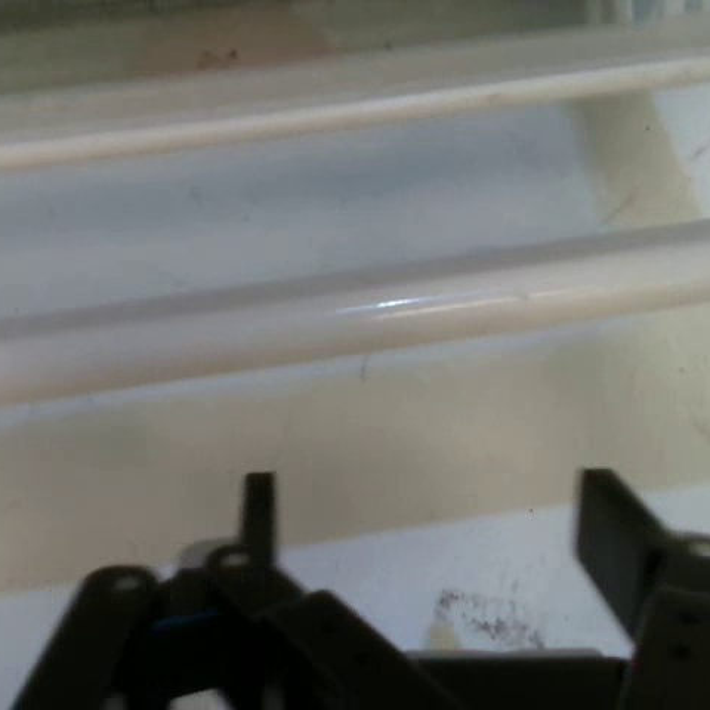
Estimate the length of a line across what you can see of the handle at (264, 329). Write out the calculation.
Real span ≈ 2.0 cm
Opposite edges: (259, 288), (270, 365)
Span in pixels = √((270 - 259)² + (365 - 288)²) = 78 px
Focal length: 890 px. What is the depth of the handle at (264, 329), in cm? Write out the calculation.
Distance = focal length · real span / span in pixels = 890 · 2.0 / 78 = 22.8 cm
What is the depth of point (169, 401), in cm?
31.2
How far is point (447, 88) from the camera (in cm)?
21.5
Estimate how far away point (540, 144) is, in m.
0.371
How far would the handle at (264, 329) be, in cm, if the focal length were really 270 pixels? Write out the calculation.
Distance = focal length · real span / span in pixels = 270 · 2.0 / 78 = 6.9 cm
